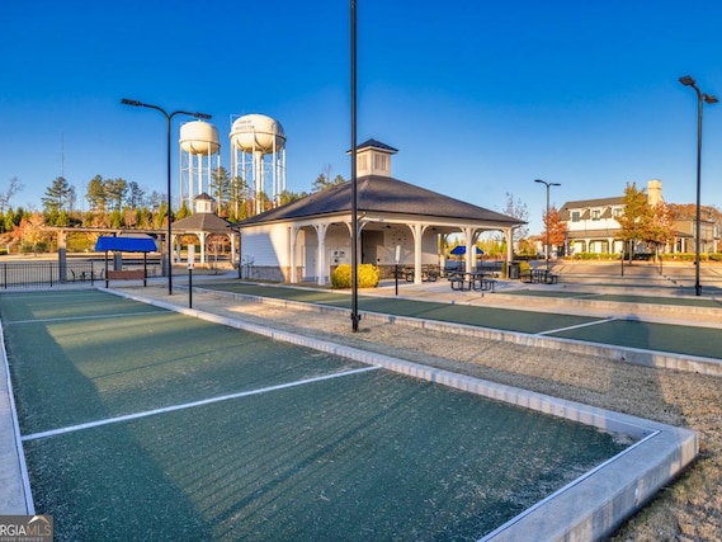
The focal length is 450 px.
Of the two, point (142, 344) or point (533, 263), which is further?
point (533, 263)

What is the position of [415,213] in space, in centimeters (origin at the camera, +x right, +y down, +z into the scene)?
(268, -279, 2165)

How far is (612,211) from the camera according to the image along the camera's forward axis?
52.0 metres

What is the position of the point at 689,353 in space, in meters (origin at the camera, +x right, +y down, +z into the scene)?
(5.22, 1.31, 6.87)

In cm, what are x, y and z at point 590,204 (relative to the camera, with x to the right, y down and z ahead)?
(2889, -830, 5487)

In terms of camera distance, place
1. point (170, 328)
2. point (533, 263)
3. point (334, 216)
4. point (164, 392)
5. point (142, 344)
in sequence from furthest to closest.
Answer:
1. point (533, 263)
2. point (334, 216)
3. point (170, 328)
4. point (142, 344)
5. point (164, 392)

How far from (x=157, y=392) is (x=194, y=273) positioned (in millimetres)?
33080

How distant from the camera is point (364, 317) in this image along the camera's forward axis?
11528mm

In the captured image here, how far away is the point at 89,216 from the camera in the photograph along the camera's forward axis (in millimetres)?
65711

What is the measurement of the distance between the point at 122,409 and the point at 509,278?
2394 centimetres

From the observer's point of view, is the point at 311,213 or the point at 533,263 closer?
the point at 311,213

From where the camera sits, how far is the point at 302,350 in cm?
773

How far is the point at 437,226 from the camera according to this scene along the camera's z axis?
2608cm

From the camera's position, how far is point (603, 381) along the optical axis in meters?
5.68

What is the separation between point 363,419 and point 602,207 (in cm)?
5775

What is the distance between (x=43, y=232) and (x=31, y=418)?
211ft

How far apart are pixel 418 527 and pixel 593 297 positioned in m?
14.8

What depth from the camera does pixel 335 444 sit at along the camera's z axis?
12.7 ft

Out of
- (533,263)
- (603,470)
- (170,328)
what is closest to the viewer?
(603,470)

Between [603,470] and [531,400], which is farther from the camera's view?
[531,400]

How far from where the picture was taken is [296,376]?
6.11m

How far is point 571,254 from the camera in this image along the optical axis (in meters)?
53.2

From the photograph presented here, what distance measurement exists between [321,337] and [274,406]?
3980 mm
